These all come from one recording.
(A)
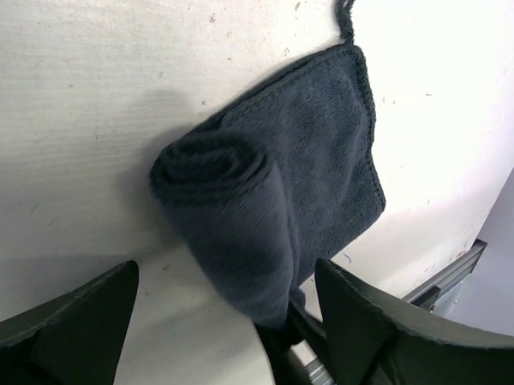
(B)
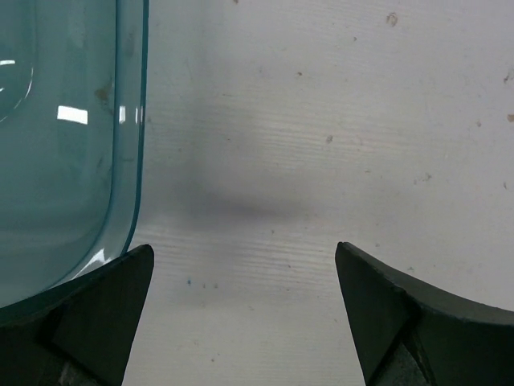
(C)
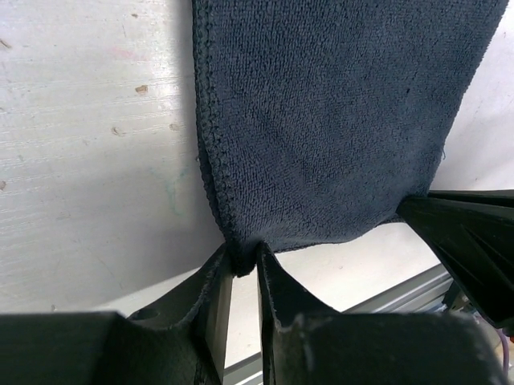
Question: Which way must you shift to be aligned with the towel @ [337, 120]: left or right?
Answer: Right

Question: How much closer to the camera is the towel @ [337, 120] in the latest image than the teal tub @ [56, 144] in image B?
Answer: 0.053 m

